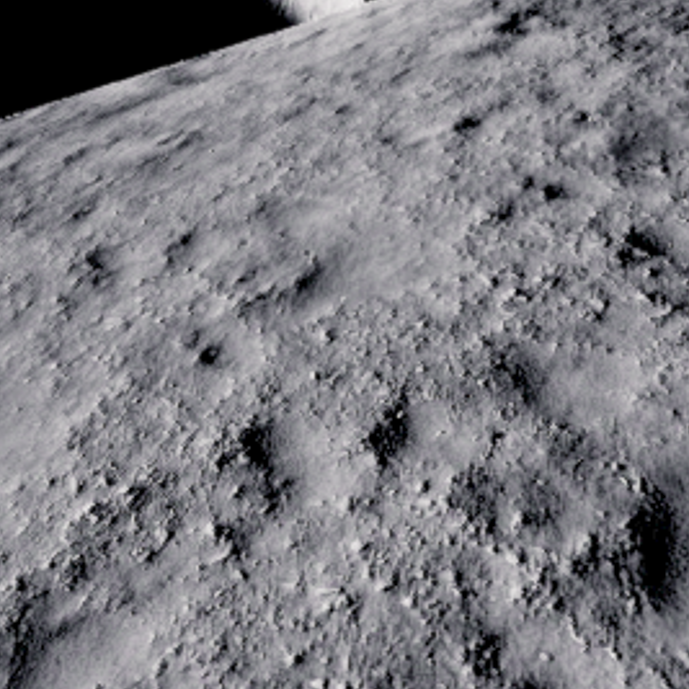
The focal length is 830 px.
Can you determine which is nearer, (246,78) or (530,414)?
(530,414)

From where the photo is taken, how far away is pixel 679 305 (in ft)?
23.6

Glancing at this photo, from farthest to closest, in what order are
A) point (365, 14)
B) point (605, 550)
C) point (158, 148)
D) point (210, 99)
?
point (365, 14) > point (210, 99) > point (158, 148) > point (605, 550)

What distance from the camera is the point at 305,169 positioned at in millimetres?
10540

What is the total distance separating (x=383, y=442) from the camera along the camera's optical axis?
6.30 m

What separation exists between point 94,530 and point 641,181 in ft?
21.2

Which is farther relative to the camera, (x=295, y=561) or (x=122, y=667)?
(x=295, y=561)

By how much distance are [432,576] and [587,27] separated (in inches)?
416

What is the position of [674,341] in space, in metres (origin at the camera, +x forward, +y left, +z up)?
(6.82, -2.49, 0.03)

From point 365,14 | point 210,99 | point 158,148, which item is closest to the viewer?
point 158,148

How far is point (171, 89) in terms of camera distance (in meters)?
14.8

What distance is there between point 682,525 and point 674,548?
19 centimetres

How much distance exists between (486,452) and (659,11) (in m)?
9.89

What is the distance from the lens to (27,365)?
7776mm

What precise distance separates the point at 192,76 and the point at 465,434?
11.5 metres

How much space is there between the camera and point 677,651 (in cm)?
474

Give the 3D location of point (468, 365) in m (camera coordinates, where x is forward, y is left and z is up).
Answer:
(6.91, -0.95, -0.16)

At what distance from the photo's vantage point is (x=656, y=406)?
6.27 metres

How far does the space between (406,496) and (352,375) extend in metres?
1.45

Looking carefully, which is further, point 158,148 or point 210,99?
point 210,99

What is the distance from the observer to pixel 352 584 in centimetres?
530

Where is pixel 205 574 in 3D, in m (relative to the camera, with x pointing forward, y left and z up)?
(5.49, 0.96, -1.53)

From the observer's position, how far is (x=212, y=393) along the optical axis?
7.04m
